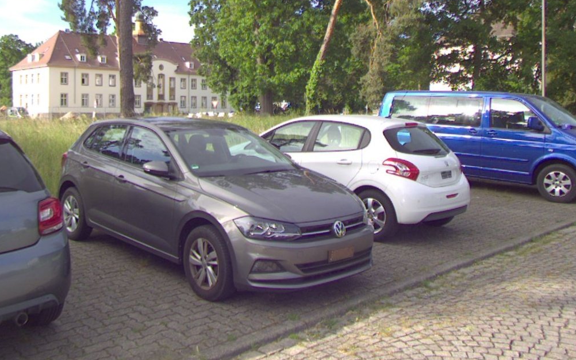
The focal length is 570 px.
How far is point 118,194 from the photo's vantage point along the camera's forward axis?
5.73m

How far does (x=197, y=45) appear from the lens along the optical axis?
76335 mm

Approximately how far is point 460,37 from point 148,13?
2811 cm

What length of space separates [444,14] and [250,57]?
17699 millimetres

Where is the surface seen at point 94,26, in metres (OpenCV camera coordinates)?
(-18.28, -13.91, 51.08)

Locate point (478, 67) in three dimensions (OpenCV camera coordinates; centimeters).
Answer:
(1514, -877, 4770)

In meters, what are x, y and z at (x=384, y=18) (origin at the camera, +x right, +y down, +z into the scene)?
(6.85, -11.21, 41.38)

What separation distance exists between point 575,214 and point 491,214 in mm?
1210

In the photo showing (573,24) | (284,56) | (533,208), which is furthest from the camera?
(573,24)

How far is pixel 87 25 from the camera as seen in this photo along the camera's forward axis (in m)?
50.3

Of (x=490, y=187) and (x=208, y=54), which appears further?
(x=208, y=54)

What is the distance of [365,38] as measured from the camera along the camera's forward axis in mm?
41361

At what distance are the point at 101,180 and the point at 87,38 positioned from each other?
4849 centimetres

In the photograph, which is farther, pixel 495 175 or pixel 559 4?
pixel 559 4

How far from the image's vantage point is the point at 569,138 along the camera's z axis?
423 inches

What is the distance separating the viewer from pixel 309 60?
4850 centimetres

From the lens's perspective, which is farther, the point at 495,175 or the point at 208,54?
the point at 208,54

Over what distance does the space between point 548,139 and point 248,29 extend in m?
34.7

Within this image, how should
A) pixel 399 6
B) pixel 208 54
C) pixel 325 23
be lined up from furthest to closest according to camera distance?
pixel 208 54 > pixel 325 23 > pixel 399 6

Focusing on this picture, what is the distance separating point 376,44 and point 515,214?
31.8 meters

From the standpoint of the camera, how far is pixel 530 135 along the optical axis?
11.2m

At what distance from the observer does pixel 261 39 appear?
42.9 metres

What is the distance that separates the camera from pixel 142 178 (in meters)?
5.53
